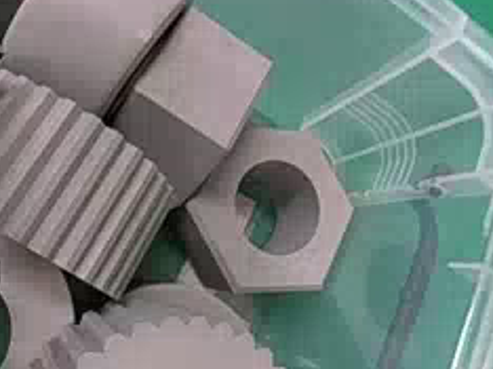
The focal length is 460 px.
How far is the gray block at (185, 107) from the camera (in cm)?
19.4
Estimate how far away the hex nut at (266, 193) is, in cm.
23.7
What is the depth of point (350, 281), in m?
0.226
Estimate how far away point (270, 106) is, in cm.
29.6
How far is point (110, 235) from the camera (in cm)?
16.5
